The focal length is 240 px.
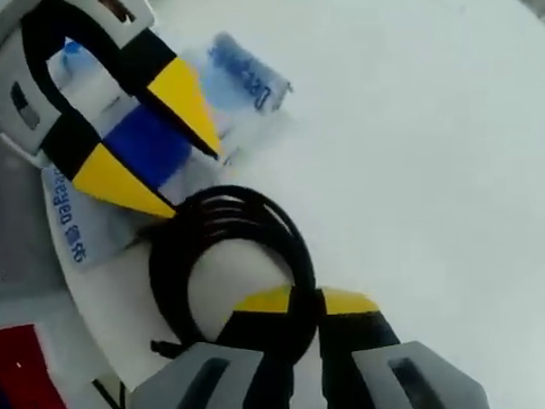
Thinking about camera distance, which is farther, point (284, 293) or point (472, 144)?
point (472, 144)

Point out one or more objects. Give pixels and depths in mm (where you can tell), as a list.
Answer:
- coiled black cable (228, 256)
- white bench (449, 108): 148 mm
- blue-printed plastic packet (244, 74): 148 mm

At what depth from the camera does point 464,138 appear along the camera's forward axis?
14.1 centimetres

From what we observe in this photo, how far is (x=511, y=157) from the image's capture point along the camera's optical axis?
0.432 ft

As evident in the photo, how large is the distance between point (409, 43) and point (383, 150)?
0.135 meters

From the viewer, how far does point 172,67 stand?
0.277 feet

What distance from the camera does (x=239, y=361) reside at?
58mm

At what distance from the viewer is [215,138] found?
0.108m

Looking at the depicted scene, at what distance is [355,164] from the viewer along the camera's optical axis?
0.145 meters

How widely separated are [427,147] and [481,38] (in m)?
0.244

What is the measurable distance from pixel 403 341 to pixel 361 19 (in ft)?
0.930

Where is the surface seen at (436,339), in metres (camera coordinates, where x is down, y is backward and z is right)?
(0.092, -0.112, 0.102)

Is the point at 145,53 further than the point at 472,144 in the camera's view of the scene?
No

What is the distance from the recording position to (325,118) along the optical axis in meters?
0.155

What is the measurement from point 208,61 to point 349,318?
0.657 feet

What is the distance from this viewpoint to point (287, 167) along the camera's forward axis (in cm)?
14.9

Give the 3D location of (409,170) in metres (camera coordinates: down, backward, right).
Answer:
(-0.021, -0.140, 0.090)

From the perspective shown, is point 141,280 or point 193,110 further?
point 141,280
